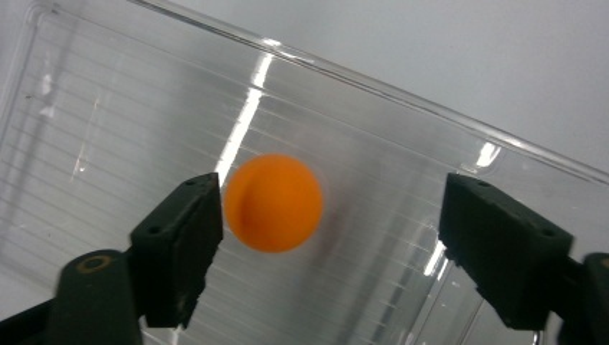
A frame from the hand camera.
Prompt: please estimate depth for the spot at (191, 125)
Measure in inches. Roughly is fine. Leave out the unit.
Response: 6

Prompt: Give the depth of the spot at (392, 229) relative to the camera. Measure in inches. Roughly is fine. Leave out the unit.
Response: 6

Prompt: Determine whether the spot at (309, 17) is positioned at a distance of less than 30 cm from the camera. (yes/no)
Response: yes

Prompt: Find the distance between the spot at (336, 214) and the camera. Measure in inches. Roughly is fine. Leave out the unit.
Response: 6

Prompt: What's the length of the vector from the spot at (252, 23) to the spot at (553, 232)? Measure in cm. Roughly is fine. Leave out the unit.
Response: 15

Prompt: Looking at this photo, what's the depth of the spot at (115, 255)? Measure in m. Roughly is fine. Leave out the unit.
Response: 0.07

